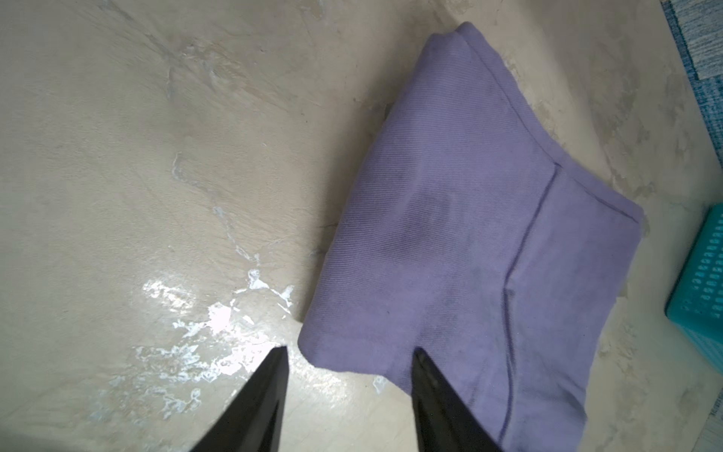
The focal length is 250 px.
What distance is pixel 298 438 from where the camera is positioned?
0.21 metres

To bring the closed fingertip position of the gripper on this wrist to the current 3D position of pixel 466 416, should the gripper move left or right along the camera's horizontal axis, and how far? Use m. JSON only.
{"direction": "right", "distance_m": 0.029}

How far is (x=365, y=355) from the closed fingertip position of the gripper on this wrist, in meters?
0.10

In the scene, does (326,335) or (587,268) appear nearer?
(326,335)

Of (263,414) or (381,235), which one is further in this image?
(381,235)

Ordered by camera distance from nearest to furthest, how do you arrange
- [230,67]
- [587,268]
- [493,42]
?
[230,67], [493,42], [587,268]

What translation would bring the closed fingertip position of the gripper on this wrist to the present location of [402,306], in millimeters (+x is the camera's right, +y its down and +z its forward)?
(37, 10, 93)

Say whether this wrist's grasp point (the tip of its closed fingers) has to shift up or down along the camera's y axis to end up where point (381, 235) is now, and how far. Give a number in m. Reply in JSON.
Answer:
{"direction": "up", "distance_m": 0.041}

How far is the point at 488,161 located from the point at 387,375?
0.584ft

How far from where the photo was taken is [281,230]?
0.19 m

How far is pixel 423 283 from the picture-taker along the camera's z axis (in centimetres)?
18.9

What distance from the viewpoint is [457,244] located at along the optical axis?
19.3 centimetres

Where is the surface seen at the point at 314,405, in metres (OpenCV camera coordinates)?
(-0.031, 0.144, 0.209)

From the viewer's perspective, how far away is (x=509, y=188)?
21.7 cm

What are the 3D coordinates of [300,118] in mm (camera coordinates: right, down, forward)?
(-37, -70, 185)

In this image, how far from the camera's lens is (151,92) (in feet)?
0.51

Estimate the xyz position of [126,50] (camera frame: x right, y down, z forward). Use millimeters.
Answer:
(-134, -95, 150)

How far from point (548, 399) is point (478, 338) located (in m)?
0.14

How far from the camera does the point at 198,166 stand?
0.550 ft

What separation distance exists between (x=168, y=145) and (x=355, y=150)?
126 millimetres

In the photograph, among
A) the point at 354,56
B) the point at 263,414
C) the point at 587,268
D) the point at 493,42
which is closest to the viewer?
the point at 263,414

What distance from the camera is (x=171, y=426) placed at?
17.7cm

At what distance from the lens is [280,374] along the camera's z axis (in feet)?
0.29

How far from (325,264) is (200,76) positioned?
14.1cm

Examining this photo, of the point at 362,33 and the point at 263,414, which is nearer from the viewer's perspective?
the point at 263,414

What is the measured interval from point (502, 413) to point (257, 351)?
0.24 m

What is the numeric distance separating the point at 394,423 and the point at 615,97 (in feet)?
1.35
